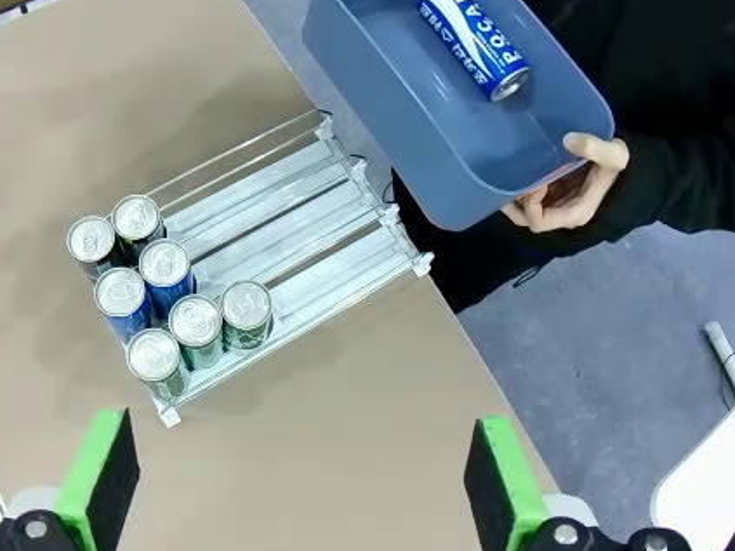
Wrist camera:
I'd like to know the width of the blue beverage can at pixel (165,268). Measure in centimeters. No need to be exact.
5 cm

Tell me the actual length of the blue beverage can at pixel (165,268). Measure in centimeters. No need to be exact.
6 cm

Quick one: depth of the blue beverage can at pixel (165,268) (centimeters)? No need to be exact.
62 cm

